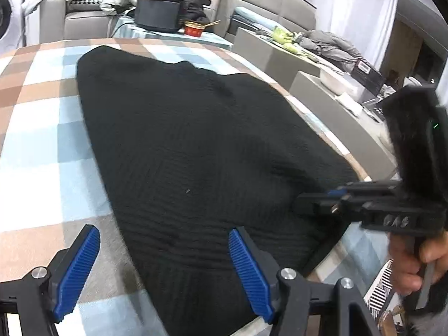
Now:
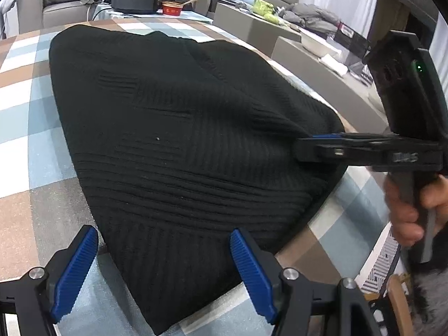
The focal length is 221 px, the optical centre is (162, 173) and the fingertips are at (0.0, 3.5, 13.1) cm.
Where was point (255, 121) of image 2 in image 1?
[271, 164]
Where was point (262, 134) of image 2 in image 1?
[277, 178]
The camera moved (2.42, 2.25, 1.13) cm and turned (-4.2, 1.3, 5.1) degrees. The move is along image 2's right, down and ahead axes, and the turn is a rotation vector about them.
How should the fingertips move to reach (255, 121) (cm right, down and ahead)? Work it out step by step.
In image 1: (271, 164)
Lens distortion: too large to triangulate
Estimated depth: about 19.6 cm
Right of the camera: about 9.0 cm
Down from the camera: about -5.0 cm
From the fingertips = (right, down, depth) - fingertips = (9.0, -5.0, 19.6) - (0.0, 3.5, 13.1) = (9.0, -8.5, 6.5) cm
Would closing now pinch that exact spot? no
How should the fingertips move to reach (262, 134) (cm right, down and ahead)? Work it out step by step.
In image 1: (277, 178)
Lens distortion: too large to triangulate
Estimated depth: about 19.7 cm
Right of the camera: about 9.7 cm
Down from the camera: about -3.8 cm
From the fingertips = (right, down, depth) - fingertips = (9.7, -3.8, 19.7) - (0.0, 3.5, 13.1) = (9.7, -7.3, 6.6) cm
Would closing now pinch that exact spot? no
